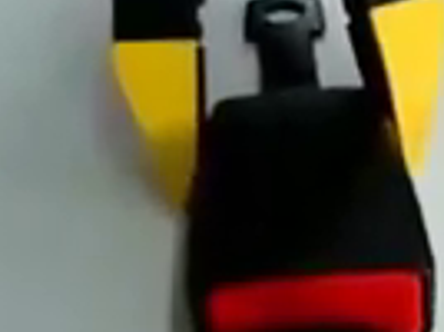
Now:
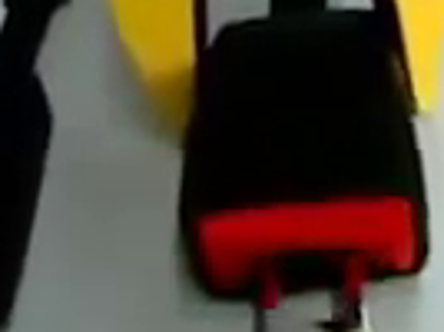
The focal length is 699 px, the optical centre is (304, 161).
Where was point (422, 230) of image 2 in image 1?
moved
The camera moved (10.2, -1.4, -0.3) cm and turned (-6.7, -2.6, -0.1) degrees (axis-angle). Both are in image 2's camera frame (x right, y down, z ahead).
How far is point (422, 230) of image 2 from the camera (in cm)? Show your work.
Same point in image 1: it moved, so can't triangulate
Depth by eye ≈ 14.9 cm
